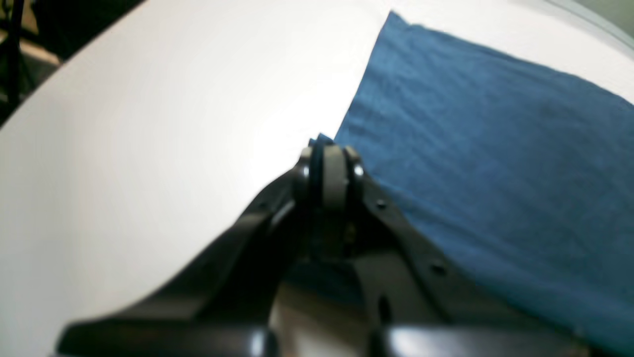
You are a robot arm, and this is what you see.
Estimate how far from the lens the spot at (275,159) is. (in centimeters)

22.6 centimeters

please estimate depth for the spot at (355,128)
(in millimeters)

247 millimeters

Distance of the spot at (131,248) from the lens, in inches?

7.2 inches

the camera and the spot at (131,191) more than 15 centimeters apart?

yes

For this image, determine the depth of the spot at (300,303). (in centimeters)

17.4 centimeters

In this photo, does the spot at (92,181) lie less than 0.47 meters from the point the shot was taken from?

yes

